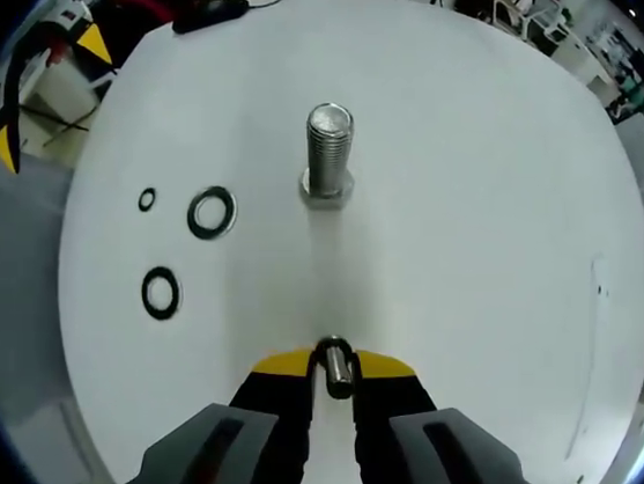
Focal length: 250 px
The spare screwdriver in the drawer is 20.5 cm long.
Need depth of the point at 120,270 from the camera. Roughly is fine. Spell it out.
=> fourteen centimetres
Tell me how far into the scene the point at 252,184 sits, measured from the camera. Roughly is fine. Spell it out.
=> fifteen centimetres
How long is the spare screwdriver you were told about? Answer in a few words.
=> 20.5 cm
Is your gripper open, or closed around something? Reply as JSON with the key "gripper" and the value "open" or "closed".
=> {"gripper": "closed"}
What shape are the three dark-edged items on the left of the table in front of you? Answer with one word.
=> Ring
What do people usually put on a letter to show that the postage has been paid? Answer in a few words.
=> A postage stamp
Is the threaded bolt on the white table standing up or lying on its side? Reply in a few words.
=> Standing upright
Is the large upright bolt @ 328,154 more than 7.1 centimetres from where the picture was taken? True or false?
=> true
